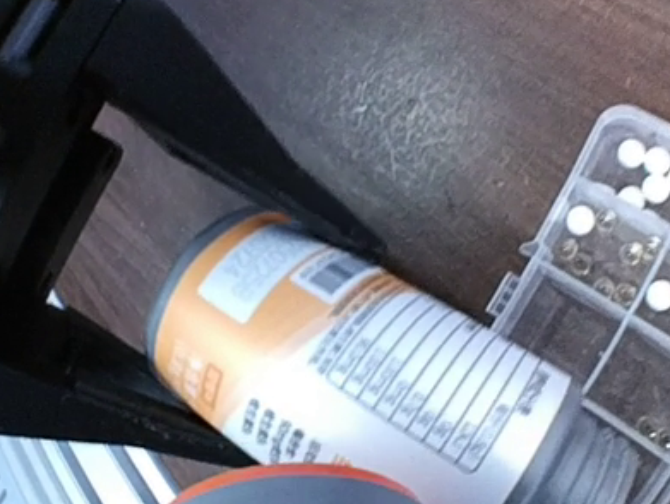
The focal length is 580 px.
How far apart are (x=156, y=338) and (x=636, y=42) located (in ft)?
0.55

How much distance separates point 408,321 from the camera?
10.9 cm

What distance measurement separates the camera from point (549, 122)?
0.17 m

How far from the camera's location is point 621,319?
149 millimetres

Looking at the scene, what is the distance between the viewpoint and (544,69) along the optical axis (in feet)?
0.58

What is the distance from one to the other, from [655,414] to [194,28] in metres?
0.24

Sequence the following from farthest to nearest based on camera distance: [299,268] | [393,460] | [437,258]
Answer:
[437,258], [299,268], [393,460]

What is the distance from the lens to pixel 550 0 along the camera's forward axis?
17.9 cm

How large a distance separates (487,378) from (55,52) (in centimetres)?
10.0

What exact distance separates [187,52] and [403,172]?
0.10 m

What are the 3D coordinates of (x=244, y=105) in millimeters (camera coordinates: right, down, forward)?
(-18, -30, 114)

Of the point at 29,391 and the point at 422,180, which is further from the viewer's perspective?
the point at 422,180

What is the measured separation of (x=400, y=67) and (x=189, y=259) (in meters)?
0.12

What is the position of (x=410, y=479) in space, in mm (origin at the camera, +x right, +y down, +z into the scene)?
(13, 39, 94)

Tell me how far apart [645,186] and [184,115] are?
0.414 ft

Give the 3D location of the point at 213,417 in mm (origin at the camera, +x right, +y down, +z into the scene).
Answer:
(-26, 35, 119)

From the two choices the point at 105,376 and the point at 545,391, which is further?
the point at 105,376

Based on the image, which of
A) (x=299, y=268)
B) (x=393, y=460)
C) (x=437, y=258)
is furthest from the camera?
(x=437, y=258)

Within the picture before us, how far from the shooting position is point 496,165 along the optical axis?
178 millimetres

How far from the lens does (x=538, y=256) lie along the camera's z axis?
15.3 cm

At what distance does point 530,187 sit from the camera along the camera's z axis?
0.17 meters

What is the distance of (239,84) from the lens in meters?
0.23
